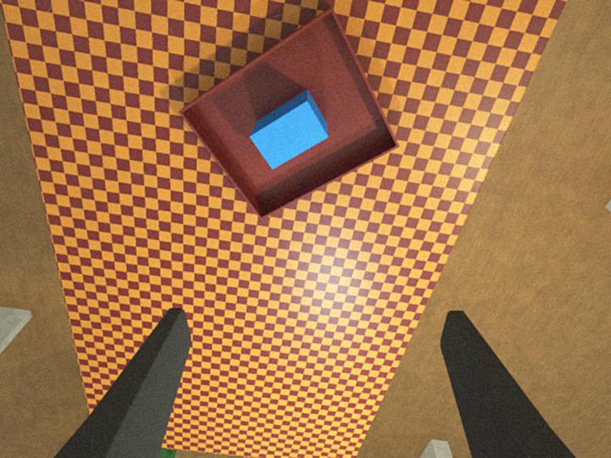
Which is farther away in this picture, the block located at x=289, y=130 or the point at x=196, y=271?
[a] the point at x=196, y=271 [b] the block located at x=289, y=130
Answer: a
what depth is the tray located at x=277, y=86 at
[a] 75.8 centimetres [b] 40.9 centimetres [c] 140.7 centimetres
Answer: b
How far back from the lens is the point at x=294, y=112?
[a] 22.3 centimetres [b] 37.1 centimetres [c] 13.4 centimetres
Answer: b
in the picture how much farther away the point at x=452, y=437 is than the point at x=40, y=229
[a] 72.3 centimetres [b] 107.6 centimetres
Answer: a
